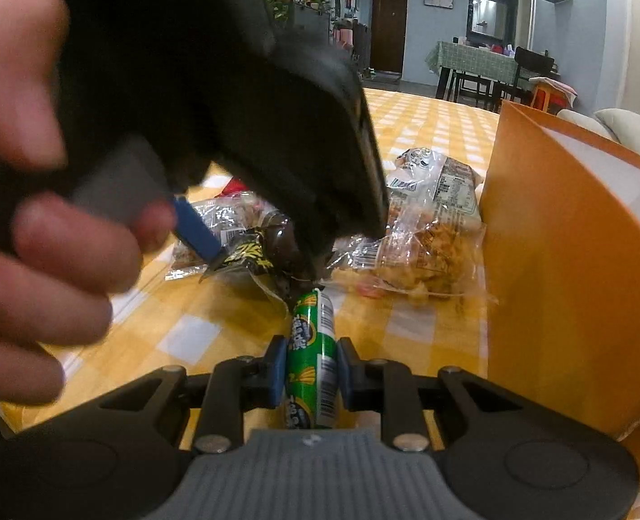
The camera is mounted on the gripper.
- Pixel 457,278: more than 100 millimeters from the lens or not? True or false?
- true
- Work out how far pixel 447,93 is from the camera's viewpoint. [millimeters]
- 3220 millimeters
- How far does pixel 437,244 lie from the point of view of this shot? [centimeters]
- 20.5 centimeters
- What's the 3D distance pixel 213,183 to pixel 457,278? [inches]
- 10.3 inches
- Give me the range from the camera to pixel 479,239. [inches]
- 9.6 inches
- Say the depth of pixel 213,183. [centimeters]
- 34.2 centimeters
